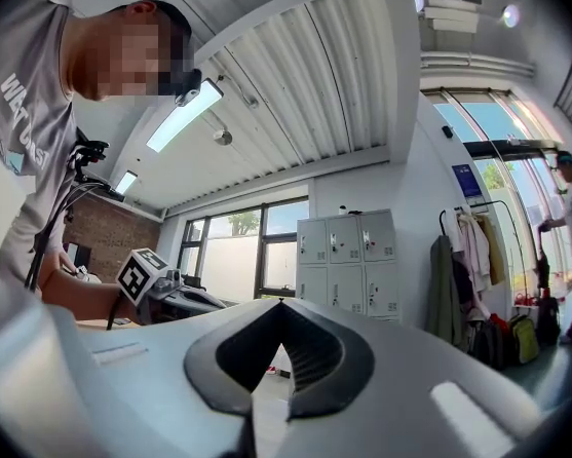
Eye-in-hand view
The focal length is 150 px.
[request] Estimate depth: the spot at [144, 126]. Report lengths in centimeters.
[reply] Roughly 118.2 cm from the viewpoint.
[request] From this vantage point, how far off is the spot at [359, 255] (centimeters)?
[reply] Its depth is about 126.0 cm.
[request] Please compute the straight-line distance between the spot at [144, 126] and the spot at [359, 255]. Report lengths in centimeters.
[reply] About 269.8 cm, straight-line.
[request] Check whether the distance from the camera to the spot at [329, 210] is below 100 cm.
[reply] No.
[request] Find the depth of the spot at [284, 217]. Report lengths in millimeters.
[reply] 2640 mm.
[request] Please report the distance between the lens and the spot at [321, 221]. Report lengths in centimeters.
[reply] Depth: 148.2 cm.
